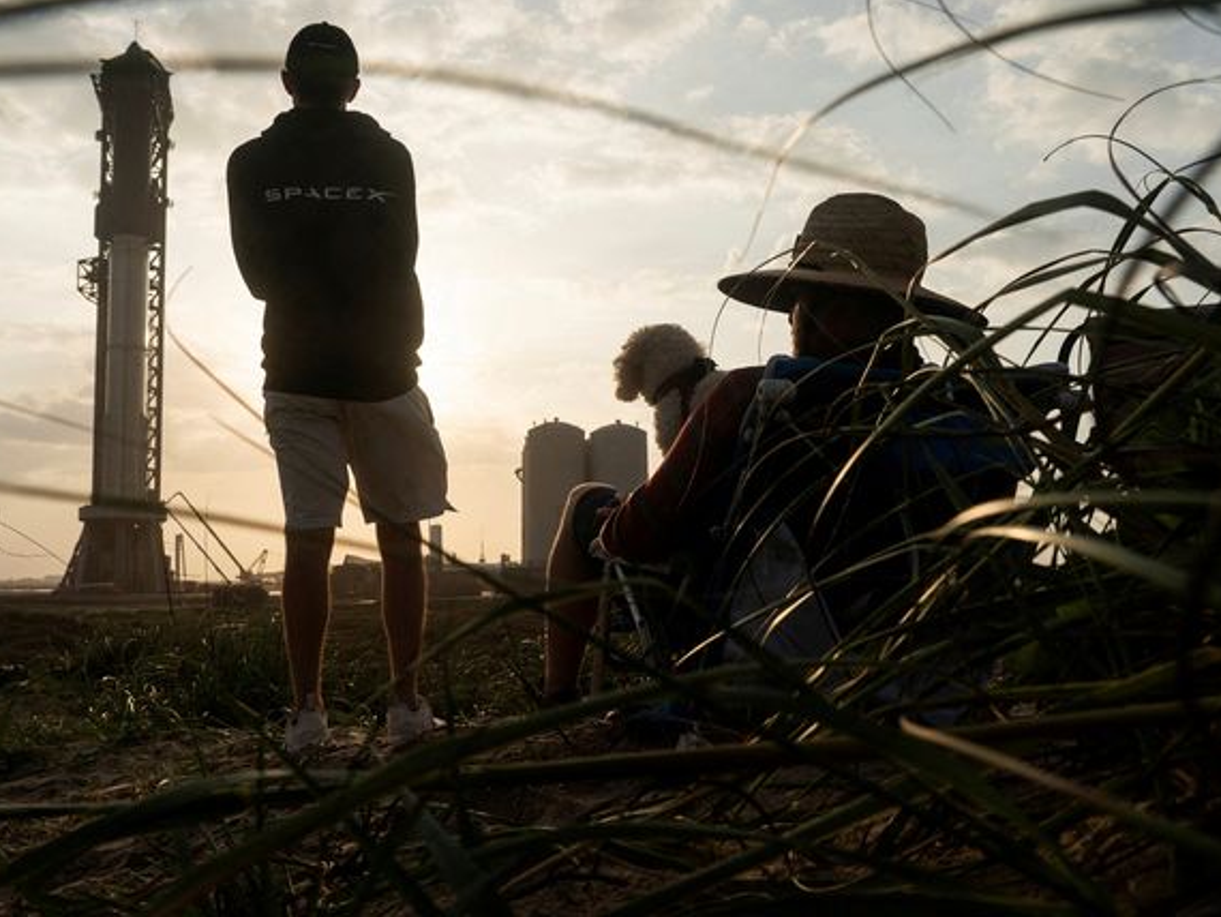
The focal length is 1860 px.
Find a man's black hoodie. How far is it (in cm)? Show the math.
Location: (330, 253)
Edges: (305, 108), (354, 399)
Size in pixels = sqrt((354 - 305)**2 + (399 - 108)**2) = 295 px
Physical size ~ 68.2 cm
Depth = focal length * physical size / size in pixels = 1860 * 68.2 / 295 = 430.0 cm
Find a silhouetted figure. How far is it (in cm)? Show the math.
Location: (337, 358)
Edges: (311, 24), (395, 738)
Size in pixels = sqrt((395 - 311)**2 + (738 - 24)**2) = 719 px
Physical size ~ 165.7 cm
Depth = focal length * physical size / size in pixels = 1860 * 165.7 / 719 = 428.7 cm
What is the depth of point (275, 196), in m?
4.266
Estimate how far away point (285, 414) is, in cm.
425.4
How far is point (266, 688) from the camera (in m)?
4.850
